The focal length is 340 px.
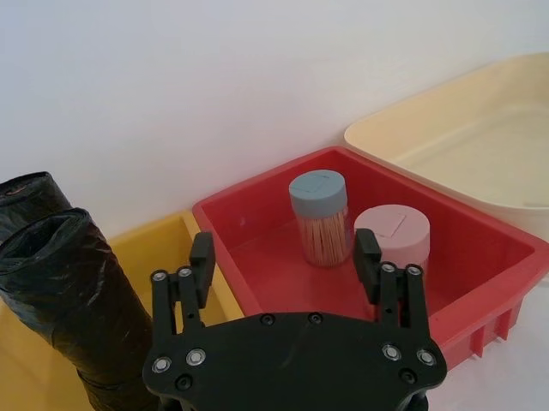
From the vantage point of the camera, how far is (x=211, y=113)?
1.106 ft

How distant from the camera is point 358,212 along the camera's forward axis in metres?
0.359

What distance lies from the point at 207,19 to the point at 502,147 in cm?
38.0

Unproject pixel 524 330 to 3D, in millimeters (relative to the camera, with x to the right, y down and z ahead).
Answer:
(167, 88, 225)

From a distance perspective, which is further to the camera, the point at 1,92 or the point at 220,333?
the point at 1,92

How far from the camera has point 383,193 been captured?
1.036ft

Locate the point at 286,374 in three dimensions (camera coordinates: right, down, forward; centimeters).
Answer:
(0.3, 5.1, 9.8)

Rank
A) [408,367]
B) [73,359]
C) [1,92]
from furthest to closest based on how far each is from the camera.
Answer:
1. [1,92]
2. [73,359]
3. [408,367]

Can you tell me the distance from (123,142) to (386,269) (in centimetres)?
26.1

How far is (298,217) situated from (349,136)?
14.1 cm

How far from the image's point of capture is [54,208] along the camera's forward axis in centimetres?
21.5

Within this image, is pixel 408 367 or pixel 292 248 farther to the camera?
pixel 292 248

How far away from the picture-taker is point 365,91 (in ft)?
1.313

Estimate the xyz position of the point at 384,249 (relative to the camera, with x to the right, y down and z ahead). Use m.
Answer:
(0.069, 0.031, 0.213)

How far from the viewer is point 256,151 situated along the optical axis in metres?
0.373

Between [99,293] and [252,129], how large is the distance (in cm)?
23.9

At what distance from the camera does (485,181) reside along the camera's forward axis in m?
0.374

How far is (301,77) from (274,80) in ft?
0.103

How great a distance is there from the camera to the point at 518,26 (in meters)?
0.475

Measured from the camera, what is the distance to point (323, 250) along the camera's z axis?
0.307 metres

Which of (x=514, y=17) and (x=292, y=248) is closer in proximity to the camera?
(x=292, y=248)

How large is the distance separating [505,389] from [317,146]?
0.924 ft

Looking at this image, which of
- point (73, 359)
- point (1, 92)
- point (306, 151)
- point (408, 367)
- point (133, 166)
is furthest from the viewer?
point (306, 151)
